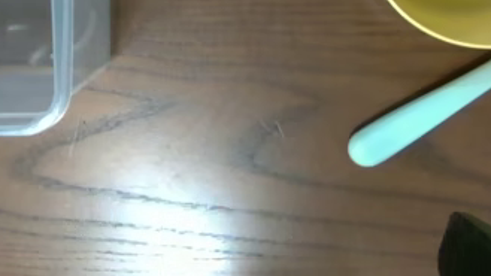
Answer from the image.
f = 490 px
<question>A gripper heading camera-left to come level with the light blue-green spoon near <400, 129> halts here. Which error is this, stopped short or overshot?</question>
<answer>overshot</answer>
<question>Which side of the light blue-green spoon near <400, 129> is its near side to the gripper, right or left, as the camera sees it?</question>
<answer>left</answer>
